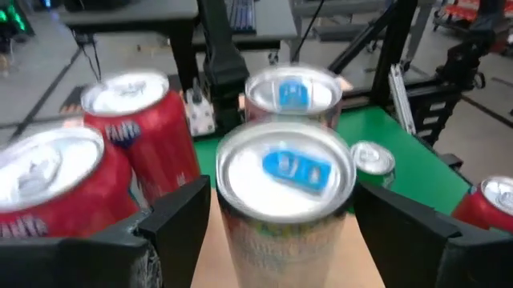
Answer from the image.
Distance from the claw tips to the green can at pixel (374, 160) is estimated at 24.5 cm.
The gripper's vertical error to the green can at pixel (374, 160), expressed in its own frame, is 6.8 cm down.
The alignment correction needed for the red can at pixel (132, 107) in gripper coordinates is 8.6 cm left and 2.4 cm up.
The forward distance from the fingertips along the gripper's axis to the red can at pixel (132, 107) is 5.7 cm.
